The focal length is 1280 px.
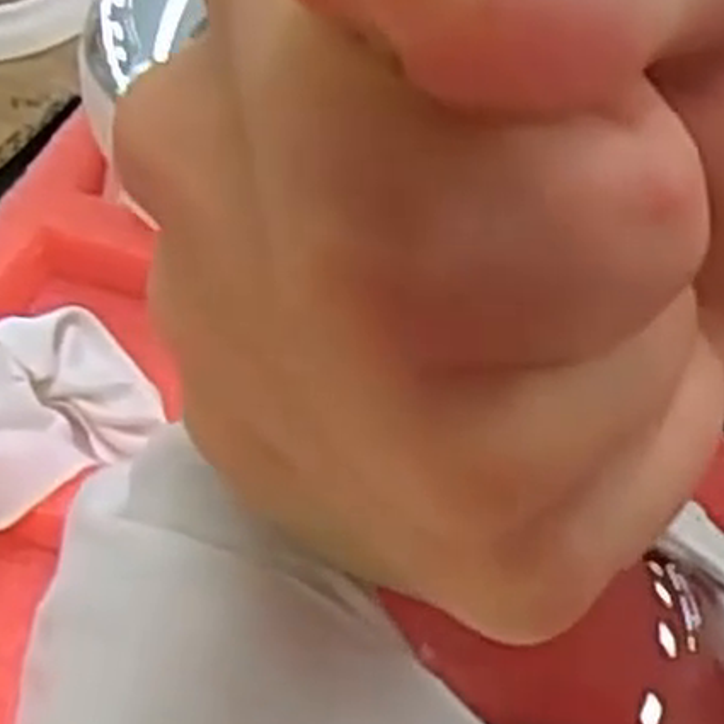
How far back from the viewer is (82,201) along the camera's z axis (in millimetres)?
290

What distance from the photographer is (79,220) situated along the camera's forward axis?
28.5 centimetres

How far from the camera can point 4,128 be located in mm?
351

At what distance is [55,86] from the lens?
13.93 inches

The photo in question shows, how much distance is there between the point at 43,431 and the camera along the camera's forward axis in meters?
0.240

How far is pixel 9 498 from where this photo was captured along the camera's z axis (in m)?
0.231
